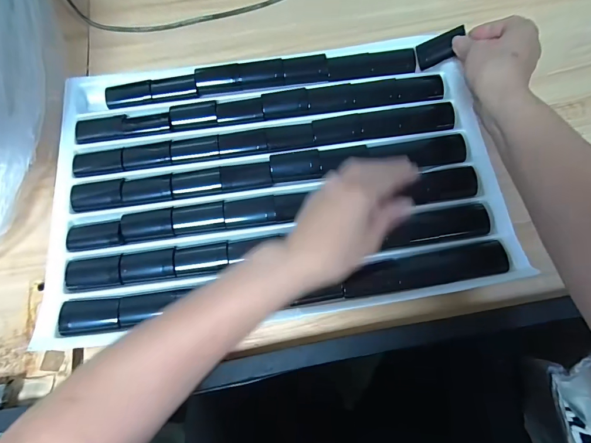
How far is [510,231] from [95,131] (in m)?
0.501

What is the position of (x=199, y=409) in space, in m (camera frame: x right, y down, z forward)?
(-0.130, 0.255, 0.445)

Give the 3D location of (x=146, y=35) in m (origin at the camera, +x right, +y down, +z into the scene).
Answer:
(-0.208, -0.260, 0.458)

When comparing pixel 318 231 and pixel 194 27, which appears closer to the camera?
pixel 318 231

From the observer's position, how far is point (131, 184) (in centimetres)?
38.0

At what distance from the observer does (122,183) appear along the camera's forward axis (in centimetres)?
38.1

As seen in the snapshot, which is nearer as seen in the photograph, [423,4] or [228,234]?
[228,234]

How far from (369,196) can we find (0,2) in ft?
1.477

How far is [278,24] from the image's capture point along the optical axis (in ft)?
1.590

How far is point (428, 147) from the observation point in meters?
0.395

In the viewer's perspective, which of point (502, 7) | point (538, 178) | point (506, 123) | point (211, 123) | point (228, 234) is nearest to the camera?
point (538, 178)

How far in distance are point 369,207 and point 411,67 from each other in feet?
0.826

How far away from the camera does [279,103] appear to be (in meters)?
0.411

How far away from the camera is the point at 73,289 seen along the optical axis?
349 millimetres

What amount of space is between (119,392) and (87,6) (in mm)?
534

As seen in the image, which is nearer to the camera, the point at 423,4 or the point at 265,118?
the point at 265,118

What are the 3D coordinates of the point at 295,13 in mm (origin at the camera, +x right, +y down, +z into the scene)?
(0, -312, 490)

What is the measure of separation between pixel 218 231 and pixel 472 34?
0.376 m

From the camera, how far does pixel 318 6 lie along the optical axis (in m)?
0.496

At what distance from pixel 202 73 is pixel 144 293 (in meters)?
0.284

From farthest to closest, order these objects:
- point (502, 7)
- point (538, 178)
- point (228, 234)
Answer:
point (502, 7) > point (228, 234) > point (538, 178)

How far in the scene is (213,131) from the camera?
1.315 ft

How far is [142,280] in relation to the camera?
13.68 inches
